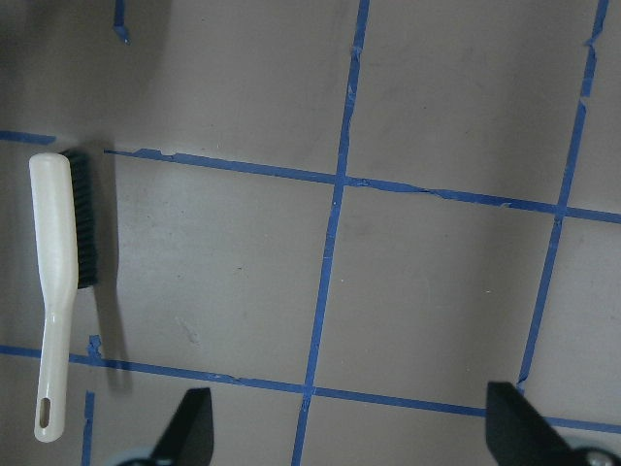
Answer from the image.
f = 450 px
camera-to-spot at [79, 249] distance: 485 mm
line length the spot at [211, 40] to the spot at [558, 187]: 389 mm
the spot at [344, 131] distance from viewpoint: 466 mm
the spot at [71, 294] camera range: 447 mm
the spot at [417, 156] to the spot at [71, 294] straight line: 376 mm
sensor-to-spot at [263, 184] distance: 475 mm
